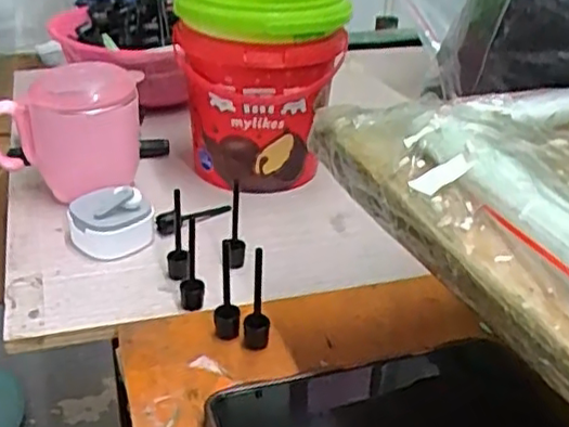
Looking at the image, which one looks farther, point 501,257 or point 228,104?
point 228,104

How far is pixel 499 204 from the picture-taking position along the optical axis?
26.2 cm

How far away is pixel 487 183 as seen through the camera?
275 mm

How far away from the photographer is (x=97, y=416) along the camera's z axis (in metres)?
1.289

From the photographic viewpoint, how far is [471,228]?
0.862 feet

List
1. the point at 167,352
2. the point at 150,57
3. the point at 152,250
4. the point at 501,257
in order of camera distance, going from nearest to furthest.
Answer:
1. the point at 501,257
2. the point at 167,352
3. the point at 152,250
4. the point at 150,57

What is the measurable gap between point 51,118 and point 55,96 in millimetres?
24

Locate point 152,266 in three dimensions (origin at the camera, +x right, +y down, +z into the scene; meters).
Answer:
(-0.089, 0.035, 0.474)

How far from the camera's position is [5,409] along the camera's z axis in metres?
1.256

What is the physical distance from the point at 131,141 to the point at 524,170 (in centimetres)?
36.4

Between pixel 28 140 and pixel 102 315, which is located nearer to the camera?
pixel 102 315

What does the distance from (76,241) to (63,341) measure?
0.086 m

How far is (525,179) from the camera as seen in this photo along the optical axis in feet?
0.880

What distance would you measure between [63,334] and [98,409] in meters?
0.949

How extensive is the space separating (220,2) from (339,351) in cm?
26.6

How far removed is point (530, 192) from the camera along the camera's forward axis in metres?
0.260

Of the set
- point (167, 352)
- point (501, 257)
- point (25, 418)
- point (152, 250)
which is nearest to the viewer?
point (501, 257)

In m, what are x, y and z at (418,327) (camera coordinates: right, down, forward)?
(0.078, 0.067, 0.418)

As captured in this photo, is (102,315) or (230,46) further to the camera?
(230,46)

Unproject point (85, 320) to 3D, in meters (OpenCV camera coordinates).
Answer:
(-0.120, 0.064, 0.422)

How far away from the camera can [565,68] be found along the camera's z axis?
17.10 inches

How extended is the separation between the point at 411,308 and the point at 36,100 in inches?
11.58

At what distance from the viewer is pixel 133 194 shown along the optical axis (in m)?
0.477
